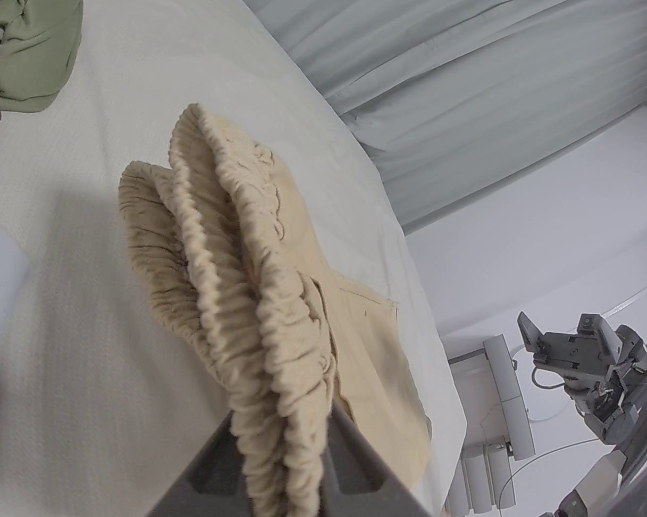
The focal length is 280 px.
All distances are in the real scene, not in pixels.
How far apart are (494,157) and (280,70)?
1686 millimetres

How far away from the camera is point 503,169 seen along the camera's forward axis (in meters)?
1.818

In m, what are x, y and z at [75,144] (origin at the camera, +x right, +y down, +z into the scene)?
(-0.138, -0.065, 0.110)

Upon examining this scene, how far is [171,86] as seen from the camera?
203mm

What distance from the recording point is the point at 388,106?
1277 mm

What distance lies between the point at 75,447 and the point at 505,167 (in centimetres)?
237.3

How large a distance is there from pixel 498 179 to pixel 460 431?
5.933 ft

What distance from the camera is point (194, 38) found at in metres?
0.274

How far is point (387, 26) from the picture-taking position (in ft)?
3.083

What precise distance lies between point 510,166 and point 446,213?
0.614m

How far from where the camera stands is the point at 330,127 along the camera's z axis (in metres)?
0.859

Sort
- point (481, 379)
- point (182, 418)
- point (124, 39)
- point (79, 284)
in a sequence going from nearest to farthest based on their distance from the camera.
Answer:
point (79, 284), point (182, 418), point (124, 39), point (481, 379)

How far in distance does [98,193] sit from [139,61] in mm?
153

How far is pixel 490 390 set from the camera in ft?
7.146

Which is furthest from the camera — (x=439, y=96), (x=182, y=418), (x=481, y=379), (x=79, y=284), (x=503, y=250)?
(x=481, y=379)

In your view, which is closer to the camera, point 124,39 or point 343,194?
point 124,39

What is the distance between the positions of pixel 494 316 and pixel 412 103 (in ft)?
5.709

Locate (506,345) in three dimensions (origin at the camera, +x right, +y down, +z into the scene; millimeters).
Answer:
(1513, 709, 2032)

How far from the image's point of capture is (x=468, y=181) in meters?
1.883

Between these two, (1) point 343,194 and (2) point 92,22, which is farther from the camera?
(1) point 343,194

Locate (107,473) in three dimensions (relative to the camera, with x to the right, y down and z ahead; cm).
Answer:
(-8.4, 9.1, 7.4)

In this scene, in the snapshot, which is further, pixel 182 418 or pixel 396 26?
pixel 396 26

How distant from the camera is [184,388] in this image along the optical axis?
0.414 ft
